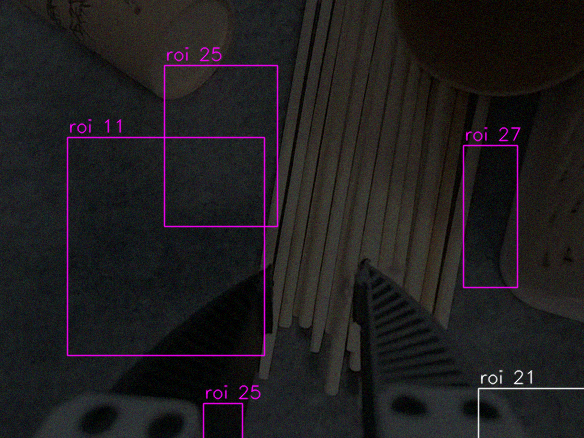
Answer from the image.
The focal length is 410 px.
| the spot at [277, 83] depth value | 20.3 cm. |
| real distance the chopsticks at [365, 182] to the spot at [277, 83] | 6.8 cm. |
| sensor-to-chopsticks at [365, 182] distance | 18.4 cm. |
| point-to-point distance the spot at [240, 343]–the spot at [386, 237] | 9.7 cm. |
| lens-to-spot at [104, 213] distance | 20.2 cm. |
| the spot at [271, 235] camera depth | 18.7 cm. |
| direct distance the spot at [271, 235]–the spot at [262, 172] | 3.1 cm. |
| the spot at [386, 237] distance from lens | 17.8 cm. |
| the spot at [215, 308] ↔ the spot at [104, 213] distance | 11.9 cm. |
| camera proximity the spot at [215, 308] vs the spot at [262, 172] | The spot at [215, 308]. |
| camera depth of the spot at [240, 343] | 10.1 cm. |
